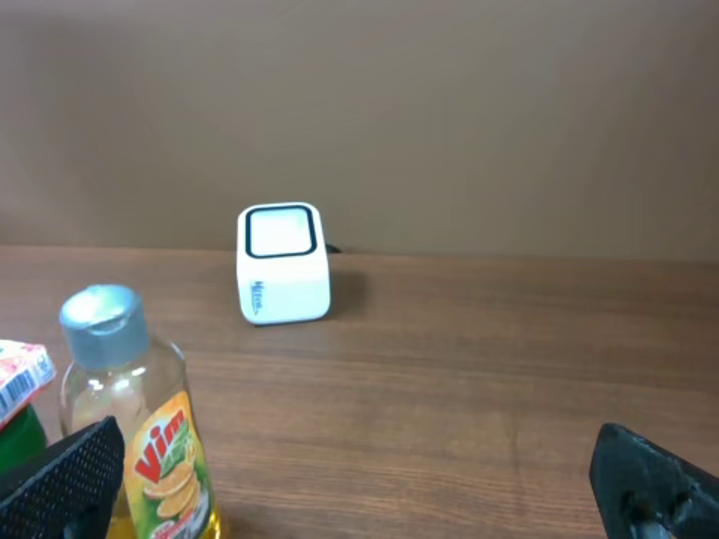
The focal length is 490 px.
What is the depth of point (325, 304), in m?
0.49
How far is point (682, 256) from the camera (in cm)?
59.9
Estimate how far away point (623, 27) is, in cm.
49.6
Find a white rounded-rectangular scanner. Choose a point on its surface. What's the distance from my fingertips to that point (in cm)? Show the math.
Where the fingertips would meet: pixel (356, 446), depth ≈ 9.5 cm
White rounded-rectangular scanner: pixel (280, 241), depth ≈ 50.4 cm
Ahead = object depth − fingertip depth = 50.4 − 9.5 = 40.9 cm
Right of the fingertips ≈ -7.9 cm
Down from the fingertips ≈ -6.2 cm
Straight-line distance = √(ahead² + right² + down²) = √(40.9² + (-7.9)² + (-6.2)²) = 42.1 cm
